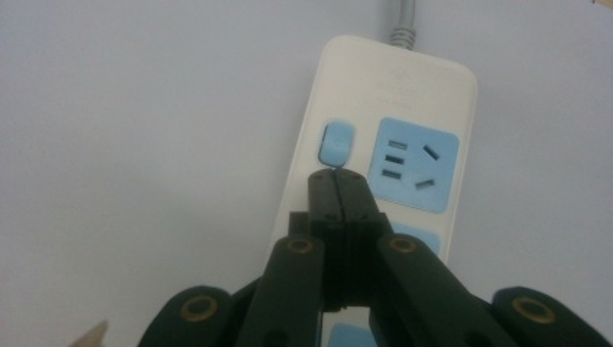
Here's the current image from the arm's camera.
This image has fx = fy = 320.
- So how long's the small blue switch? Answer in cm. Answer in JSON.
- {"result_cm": 1.9}
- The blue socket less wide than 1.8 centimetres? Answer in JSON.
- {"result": false}
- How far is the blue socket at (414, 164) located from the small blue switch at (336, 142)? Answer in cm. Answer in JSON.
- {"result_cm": 3.3}
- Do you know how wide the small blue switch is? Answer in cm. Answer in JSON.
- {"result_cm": 1.3}
